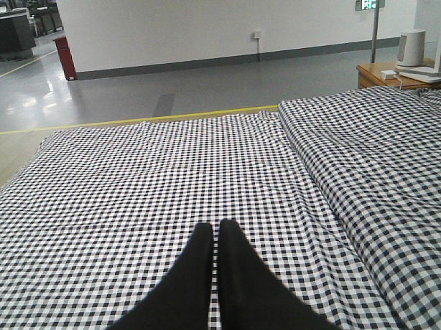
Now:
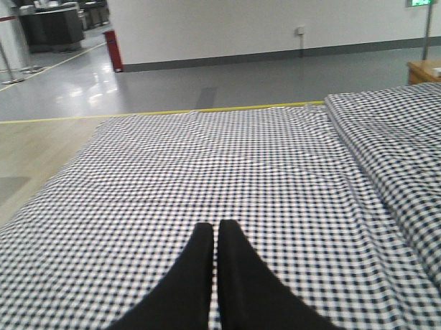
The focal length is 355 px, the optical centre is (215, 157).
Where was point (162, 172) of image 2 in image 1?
[108, 192]
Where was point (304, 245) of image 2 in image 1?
hidden
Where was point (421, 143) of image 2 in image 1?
[370, 150]
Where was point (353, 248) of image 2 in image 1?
[305, 266]
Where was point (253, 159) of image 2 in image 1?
[206, 172]
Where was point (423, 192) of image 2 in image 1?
[372, 203]
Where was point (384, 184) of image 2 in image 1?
[335, 195]
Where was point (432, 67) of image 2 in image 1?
[380, 70]
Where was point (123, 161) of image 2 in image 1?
[65, 182]
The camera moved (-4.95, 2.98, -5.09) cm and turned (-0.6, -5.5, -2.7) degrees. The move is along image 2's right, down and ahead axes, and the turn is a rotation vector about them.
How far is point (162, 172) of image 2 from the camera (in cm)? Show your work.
Same point in image 1: (108, 192)
Lens distortion: small
With the camera's turn undone = (108, 192) rotated by (0.6, 5.5, 2.7) degrees = (143, 183)
Shift in x = 143 - 162 = -19 px
Pixels from centre = 143 - 215 = -72 px
Depth = (focal length * move right - pixels from centre * move ahead) / shift = (355 * (-4.95) - (-72) * (-5.09)) / (-19) = (-1757.25 - 366.48) / (-19) = -2123.73 / (-19) = 111.8 cm
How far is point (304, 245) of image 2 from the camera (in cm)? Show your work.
Same point in image 1: hidden, so can't triangulate
Depth by eye ~ 75.6 cm
